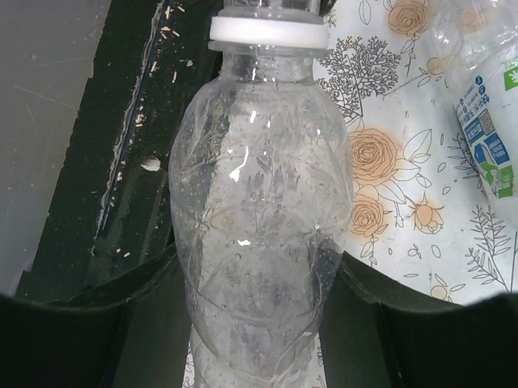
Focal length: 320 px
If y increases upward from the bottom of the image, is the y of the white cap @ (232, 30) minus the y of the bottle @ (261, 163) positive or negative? Positive
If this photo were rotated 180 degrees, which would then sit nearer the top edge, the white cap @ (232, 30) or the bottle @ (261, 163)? The bottle
